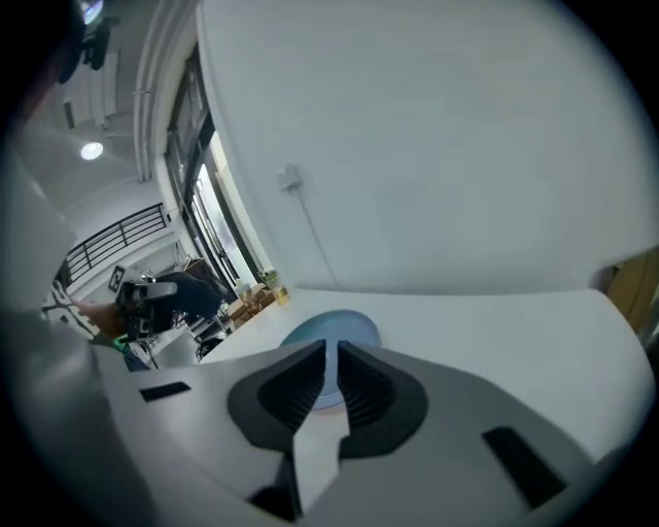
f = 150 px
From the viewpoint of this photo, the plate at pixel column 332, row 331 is 390 millimeters away.
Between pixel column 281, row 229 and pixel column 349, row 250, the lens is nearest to pixel column 349, row 250.
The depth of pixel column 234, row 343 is 550 millimeters.
